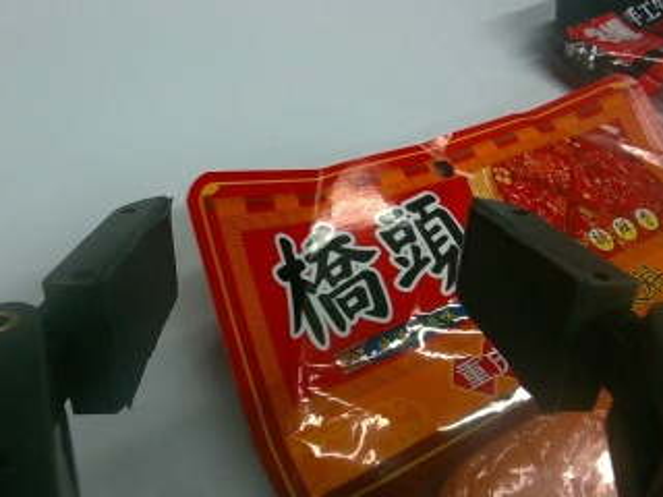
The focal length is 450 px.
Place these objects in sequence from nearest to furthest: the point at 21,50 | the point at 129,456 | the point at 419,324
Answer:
the point at 129,456 → the point at 419,324 → the point at 21,50

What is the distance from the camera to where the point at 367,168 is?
0.15 metres

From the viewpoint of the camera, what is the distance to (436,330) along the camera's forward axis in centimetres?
12.4

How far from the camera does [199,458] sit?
0.338 feet

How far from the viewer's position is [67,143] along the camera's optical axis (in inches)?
5.30

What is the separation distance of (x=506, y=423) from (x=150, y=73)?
0.16 meters

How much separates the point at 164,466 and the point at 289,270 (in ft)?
0.18

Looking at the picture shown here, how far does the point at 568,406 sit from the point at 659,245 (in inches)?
4.18

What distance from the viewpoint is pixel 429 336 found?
123 millimetres

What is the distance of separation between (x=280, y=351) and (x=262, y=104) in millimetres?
94

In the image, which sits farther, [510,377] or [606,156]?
[606,156]

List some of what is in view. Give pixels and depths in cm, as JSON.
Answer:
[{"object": "packet", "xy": [390, 311], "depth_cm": 12.5}]

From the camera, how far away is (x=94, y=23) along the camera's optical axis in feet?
0.53

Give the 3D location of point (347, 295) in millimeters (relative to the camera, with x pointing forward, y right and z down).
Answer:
(124, 4, 13)

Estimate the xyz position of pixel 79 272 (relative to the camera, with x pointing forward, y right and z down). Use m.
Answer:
(0.069, -0.041, 0.004)

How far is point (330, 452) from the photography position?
4.07 inches

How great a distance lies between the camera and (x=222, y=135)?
151 millimetres

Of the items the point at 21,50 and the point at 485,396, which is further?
the point at 21,50
